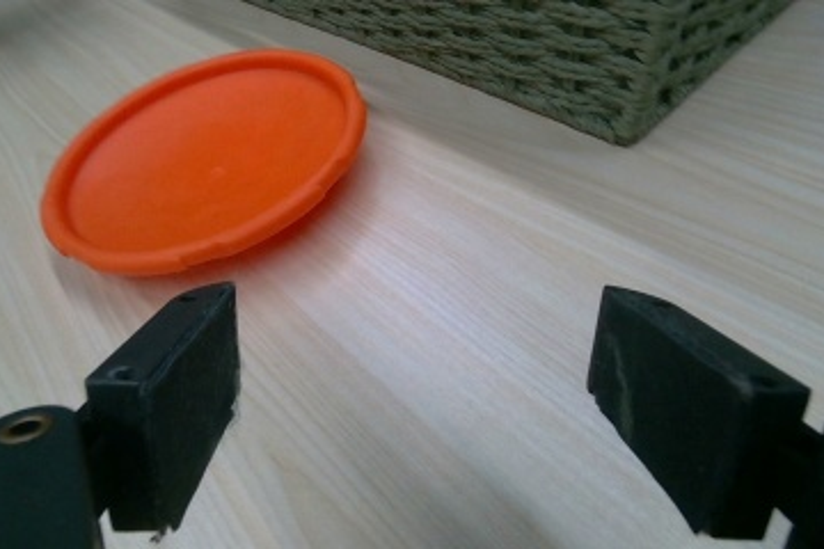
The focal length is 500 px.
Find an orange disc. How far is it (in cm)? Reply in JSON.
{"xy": [214, 156], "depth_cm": 24.2}
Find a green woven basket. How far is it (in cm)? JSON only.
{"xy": [596, 62], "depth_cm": 19.2}
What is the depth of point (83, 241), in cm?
20.2
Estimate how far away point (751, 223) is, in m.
0.17
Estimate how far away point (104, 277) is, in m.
0.21
